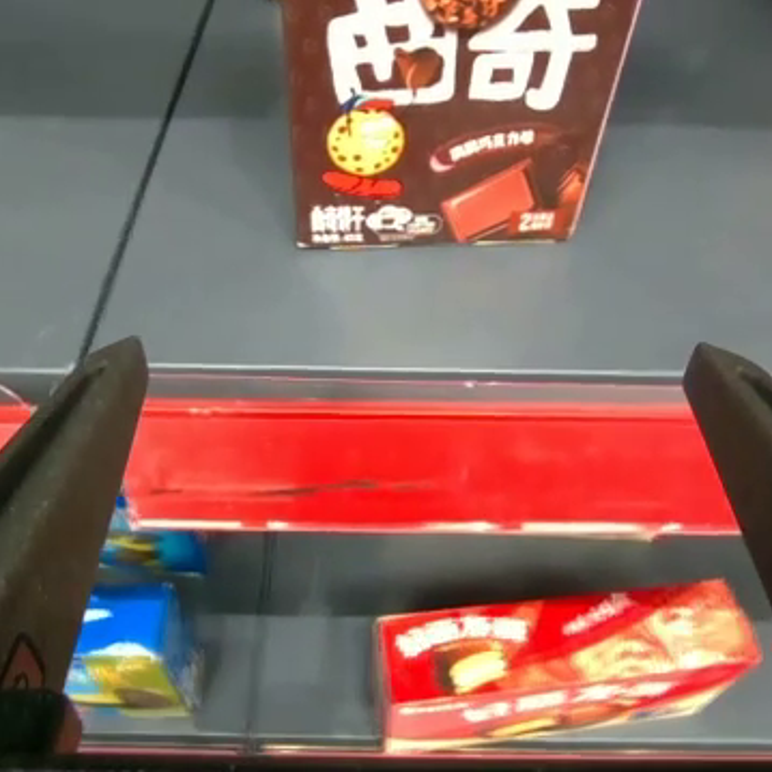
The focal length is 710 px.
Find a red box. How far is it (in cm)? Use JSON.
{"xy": [549, 665], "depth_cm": 45.5}
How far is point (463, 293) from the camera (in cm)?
22.1
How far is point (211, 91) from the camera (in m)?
0.294
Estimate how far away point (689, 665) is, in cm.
45.1
